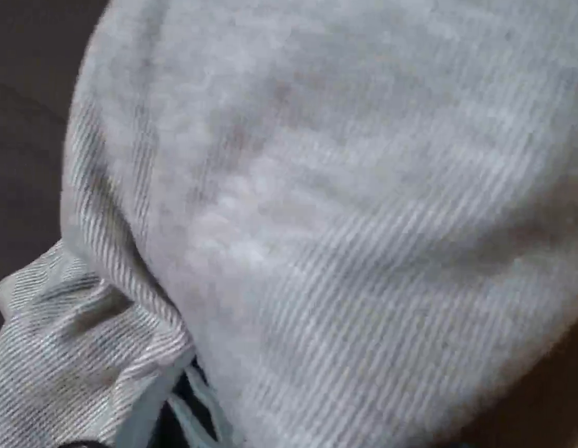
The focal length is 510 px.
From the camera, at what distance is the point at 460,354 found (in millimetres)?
74

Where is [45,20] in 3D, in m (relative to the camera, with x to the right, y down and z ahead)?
(-0.392, -0.327, 0.772)

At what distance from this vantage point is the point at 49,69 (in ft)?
2.640

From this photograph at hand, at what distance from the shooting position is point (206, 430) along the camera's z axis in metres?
0.090

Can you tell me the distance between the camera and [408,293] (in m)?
0.073

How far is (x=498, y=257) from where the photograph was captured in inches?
2.87

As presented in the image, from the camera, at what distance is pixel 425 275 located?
0.237ft

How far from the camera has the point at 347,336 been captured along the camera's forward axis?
0.073 metres

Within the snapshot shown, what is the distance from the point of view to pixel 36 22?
76.9 centimetres

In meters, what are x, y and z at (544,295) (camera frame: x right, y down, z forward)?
(0.039, 0.011, 0.076)

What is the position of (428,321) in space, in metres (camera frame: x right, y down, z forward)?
(0.020, 0.014, 0.073)

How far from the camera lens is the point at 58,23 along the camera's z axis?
78.2 centimetres
